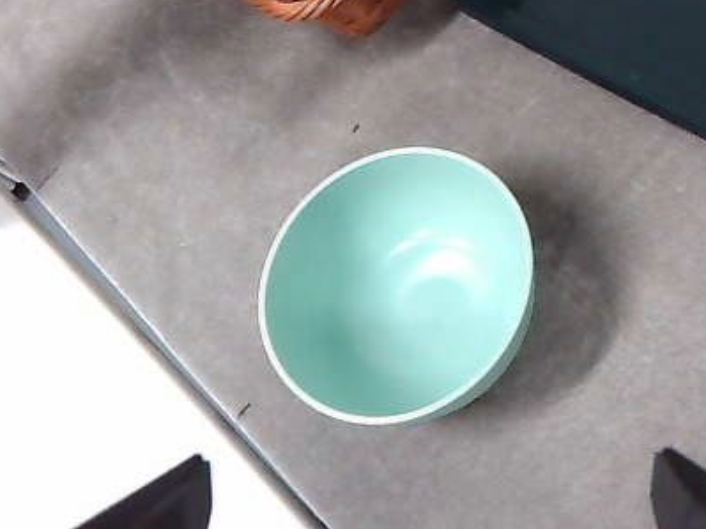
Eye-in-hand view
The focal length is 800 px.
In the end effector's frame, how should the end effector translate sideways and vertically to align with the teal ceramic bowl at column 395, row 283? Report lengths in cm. 2 centimetres to the left, 6 centimetres down.
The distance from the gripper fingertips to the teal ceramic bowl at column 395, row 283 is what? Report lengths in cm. Approx. 26 centimetres.
